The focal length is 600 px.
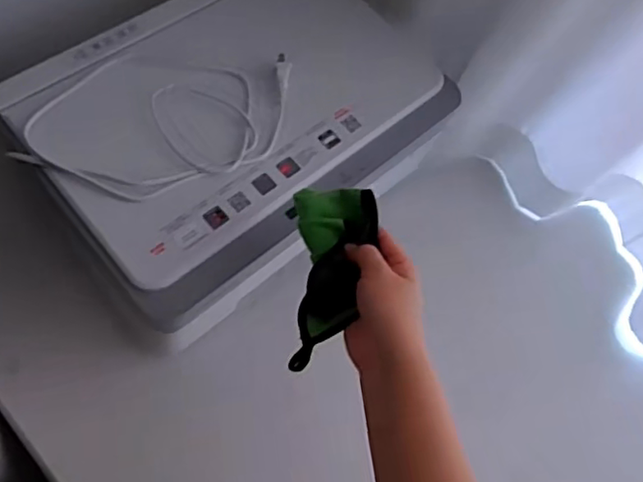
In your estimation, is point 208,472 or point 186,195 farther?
point 208,472

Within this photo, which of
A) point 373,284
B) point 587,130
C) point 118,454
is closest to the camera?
point 373,284

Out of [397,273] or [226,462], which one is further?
[226,462]

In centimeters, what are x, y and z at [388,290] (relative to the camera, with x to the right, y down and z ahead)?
(5.2, 3.8, 47.9)

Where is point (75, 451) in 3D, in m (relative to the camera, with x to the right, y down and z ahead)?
(-0.260, 0.222, 0.631)

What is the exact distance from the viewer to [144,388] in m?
0.674

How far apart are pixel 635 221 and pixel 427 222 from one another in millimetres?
292

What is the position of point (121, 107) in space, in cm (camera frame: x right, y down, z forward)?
(-21.0, -14.0, 61.1)

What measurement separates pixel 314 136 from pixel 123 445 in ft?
1.290

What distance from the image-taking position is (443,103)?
0.728 m

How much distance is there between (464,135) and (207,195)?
40.9cm

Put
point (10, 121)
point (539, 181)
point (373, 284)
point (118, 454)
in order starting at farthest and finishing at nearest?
1. point (539, 181)
2. point (118, 454)
3. point (10, 121)
4. point (373, 284)

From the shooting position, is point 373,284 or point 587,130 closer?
point 373,284

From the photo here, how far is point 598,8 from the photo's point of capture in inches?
26.19

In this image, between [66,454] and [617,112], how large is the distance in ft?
2.389

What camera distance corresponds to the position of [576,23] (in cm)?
69.1

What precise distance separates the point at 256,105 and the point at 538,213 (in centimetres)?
45.7

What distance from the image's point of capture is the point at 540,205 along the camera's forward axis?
874 mm

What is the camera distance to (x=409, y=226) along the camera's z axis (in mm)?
1023

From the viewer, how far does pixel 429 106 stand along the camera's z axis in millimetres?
712

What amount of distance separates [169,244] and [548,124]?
0.512 m

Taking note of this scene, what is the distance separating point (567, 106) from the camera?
2.494 ft

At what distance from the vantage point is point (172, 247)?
56.6 cm
